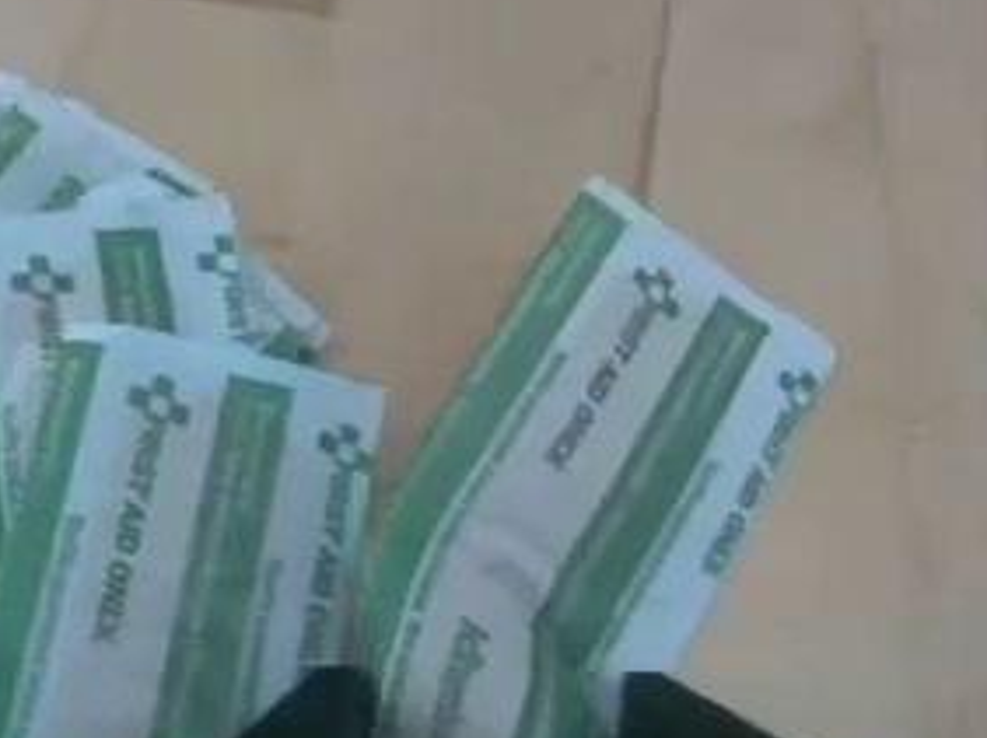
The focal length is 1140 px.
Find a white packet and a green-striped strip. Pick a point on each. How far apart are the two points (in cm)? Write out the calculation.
White packet: at (572, 512), depth ≈ 10.2 cm
Green-striped strip: at (558, 732), depth ≈ 9.6 cm
Offset across the image ≈ 1.9 cm
Depth offset = 10.2 − 9.6 = 0.6 cm
Straight-line distance = √(offset across the image² + depth offset²) = √(1.9² + 0.6²) = 2.0 cm
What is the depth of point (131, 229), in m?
0.102
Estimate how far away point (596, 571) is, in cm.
10.1
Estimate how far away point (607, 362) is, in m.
0.108
